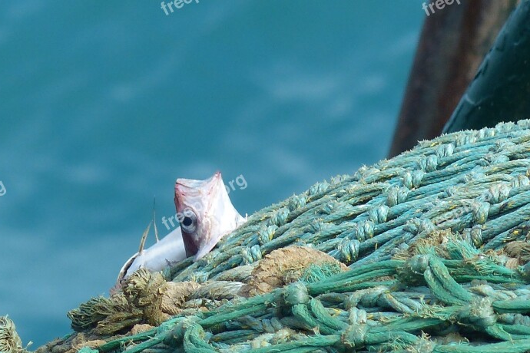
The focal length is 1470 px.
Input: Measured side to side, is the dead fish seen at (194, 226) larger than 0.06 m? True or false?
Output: True.
